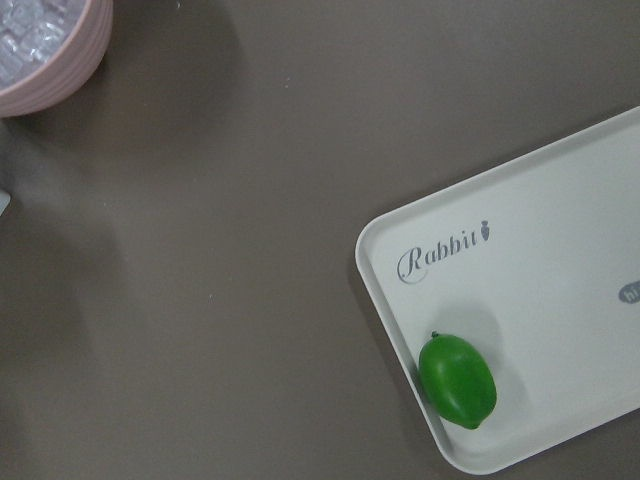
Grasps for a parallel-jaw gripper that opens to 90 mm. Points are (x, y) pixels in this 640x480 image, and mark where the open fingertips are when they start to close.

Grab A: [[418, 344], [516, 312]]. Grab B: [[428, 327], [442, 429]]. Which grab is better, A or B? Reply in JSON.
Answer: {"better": "B", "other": "slips"}

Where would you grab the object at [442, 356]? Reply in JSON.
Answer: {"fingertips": [[409, 392], [492, 364]]}

